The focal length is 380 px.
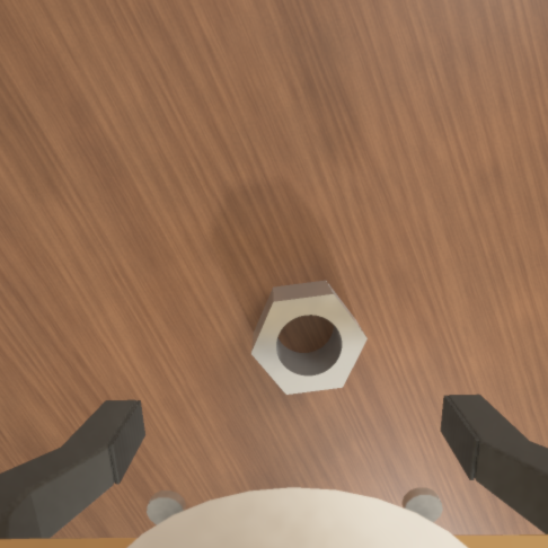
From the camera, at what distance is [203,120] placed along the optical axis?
0.121 m

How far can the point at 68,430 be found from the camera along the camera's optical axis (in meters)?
0.146

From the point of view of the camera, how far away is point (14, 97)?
119 mm

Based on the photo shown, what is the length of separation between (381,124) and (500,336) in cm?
8.7

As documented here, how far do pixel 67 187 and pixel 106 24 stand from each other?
0.163 ft

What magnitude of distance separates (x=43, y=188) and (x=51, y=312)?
4.2 cm

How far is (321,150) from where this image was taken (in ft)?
0.403

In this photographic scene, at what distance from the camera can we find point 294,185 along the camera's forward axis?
12.5cm

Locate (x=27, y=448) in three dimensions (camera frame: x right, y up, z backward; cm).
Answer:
(-9.5, -6.7, -14.8)

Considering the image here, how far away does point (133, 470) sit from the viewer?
15.1 centimetres

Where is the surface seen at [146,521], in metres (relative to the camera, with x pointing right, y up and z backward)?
(-0.052, -0.102, -0.157)

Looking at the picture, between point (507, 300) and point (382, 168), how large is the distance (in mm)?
66

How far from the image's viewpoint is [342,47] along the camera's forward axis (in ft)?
0.381

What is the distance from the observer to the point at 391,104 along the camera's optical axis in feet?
0.393
